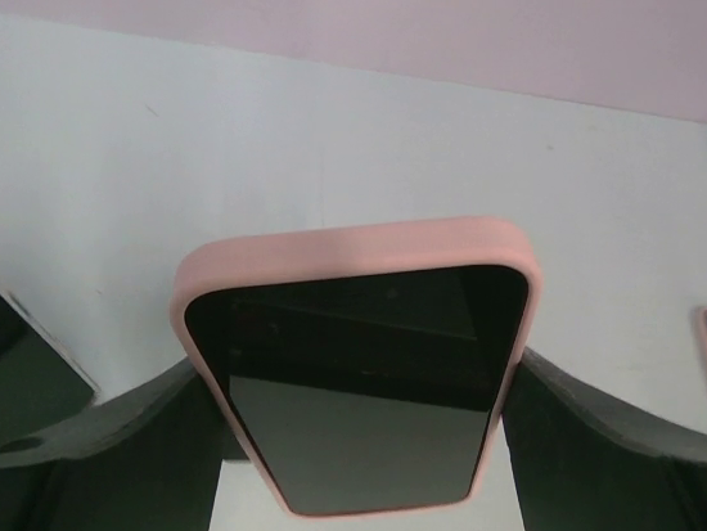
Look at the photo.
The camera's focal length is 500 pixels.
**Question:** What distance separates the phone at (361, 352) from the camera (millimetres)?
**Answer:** Approximately 117 mm.

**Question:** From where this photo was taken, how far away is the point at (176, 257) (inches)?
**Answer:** Approximately 15.6 in.

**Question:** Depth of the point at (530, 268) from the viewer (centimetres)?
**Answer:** Approximately 9.7 cm.

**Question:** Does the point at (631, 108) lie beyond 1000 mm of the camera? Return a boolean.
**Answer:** False

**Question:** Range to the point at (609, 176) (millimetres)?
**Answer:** Approximately 549 mm.

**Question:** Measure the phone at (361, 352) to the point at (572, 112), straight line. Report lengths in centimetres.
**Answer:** Approximately 54.9 cm.

